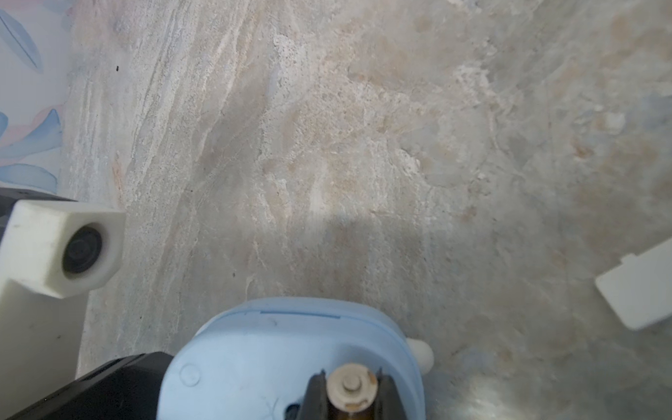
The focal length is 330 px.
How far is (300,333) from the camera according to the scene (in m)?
0.107

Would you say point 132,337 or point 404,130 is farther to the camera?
point 132,337

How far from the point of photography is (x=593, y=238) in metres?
0.103

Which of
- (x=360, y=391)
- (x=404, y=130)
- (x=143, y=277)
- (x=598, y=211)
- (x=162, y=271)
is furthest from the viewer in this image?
(x=143, y=277)

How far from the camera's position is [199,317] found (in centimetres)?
24.3

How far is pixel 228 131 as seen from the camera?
0.240 m

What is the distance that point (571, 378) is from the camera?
0.104 meters

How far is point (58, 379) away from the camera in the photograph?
15.3 centimetres

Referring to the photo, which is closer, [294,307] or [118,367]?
[294,307]

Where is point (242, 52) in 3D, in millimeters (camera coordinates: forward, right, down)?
(237, -65, -103)

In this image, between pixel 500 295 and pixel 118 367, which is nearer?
pixel 500 295

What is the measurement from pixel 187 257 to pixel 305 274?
0.123 metres

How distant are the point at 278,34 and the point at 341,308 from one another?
16.9 centimetres

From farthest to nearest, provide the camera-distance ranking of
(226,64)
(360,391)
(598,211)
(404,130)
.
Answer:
(226,64)
(404,130)
(598,211)
(360,391)

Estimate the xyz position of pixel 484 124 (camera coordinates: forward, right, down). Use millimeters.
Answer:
(128, 60, -32)

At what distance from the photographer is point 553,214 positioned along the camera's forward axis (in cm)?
11.1

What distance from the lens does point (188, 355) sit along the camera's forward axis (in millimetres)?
112

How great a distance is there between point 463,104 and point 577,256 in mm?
69

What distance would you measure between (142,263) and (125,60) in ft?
0.679

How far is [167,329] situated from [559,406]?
263 millimetres

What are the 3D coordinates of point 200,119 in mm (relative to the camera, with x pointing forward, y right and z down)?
(263, -103, -65)

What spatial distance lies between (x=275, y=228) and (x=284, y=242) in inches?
0.44

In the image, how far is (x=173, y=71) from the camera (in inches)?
11.66
